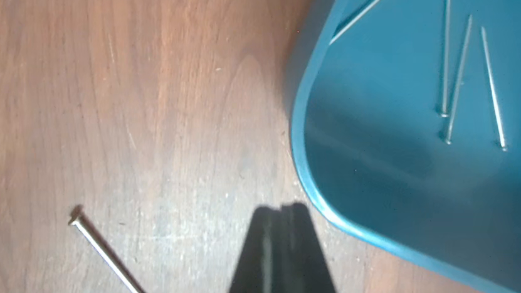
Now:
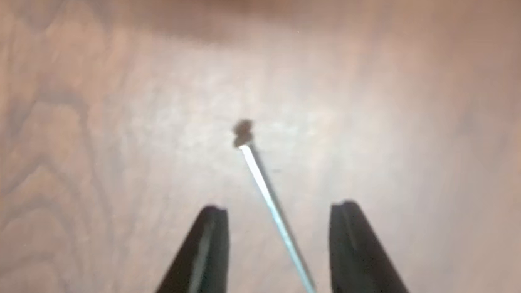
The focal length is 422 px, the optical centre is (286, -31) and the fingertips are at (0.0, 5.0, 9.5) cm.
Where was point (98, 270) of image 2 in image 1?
out of view
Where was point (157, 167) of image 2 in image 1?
[37, 239]
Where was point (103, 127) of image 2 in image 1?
out of view
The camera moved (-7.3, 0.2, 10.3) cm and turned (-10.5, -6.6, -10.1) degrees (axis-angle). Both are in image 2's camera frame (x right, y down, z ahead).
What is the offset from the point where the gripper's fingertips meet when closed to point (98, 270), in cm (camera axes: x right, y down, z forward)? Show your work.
In image 1: out of view, so can't triangulate
Depth by eye ≈ 15.0 cm
Right of the camera ≈ -6.7 cm
Down from the camera ≈ 10.0 cm
From the fingertips = (right, down, depth) - fingertips = (-6.7, 10.0, 15.0) - (0.0, 5.0, 9.5) = (-6.7, 5.0, 5.5) cm
If I closed now, would that point be between the fingertips? no
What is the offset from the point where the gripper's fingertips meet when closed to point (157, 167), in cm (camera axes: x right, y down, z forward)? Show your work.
In image 1: (37, 239)
Lens distortion: small, but non-square pixels can throw off triangulation
Depth by eye ≈ 14.3 cm
Right of the camera ≈ -4.4 cm
Down from the camera ≈ 6.3 cm
From the fingertips = (right, down, depth) - fingertips = (-4.4, 6.3, 14.3) - (0.0, 5.0, 9.5) = (-4.4, 1.3, 4.8) cm
If I closed now, would that point be between the fingertips? no
